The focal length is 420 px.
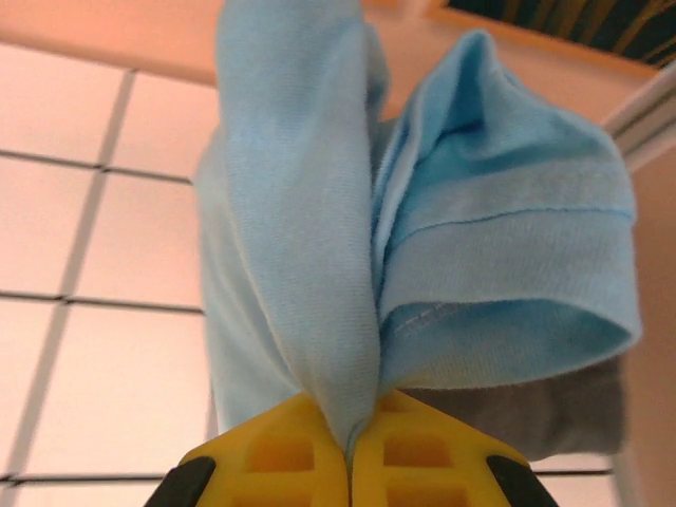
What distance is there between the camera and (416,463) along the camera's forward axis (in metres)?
0.071

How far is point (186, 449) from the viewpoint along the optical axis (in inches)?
9.65

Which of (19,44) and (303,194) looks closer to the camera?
(303,194)

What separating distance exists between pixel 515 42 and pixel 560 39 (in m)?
0.034

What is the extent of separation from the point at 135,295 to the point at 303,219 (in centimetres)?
22.9

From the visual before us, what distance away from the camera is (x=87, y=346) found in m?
0.252

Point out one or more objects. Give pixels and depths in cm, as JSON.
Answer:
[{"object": "light blue t-shirt", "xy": [306, 212], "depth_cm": 8.3}]

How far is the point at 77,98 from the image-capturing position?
1.032 feet

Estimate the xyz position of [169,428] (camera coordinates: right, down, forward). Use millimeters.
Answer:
(-100, 102, 247)

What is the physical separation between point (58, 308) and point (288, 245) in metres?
0.241

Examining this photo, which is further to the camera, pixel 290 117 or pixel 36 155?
pixel 36 155

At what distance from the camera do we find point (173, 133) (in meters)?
0.326

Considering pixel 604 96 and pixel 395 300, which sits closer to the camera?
pixel 395 300

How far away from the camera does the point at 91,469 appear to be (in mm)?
229

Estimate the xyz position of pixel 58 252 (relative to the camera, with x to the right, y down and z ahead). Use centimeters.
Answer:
(-18.1, -0.3, 26.9)

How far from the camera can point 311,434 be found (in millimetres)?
70

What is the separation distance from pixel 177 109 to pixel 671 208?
43.4 centimetres

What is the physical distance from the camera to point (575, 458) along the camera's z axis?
0.309 metres
